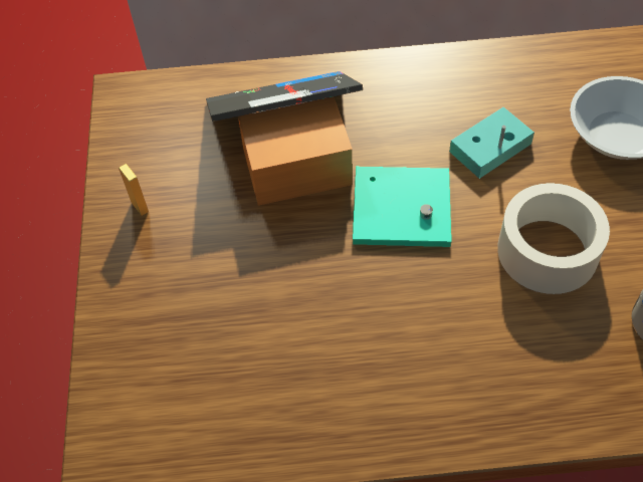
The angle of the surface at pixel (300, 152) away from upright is 90°.
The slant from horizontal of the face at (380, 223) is 0°.
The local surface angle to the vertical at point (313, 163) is 0°.
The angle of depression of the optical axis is 56°.
